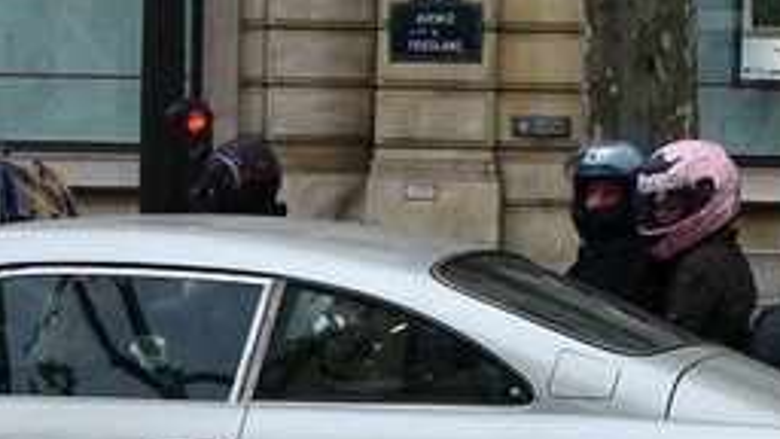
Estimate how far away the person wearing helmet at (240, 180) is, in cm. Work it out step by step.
Opposite edges: (194, 176), (282, 175)
Real span ≈ 32.3 cm
Span in pixels = √((282 − 194)² + (176 − 175)²) = 88 px
Focal length ≈ 3460 px
Distance from the camera = focal length × real span / span in pixels = 3460 × 32.3 / 88 = 1270.0 cm
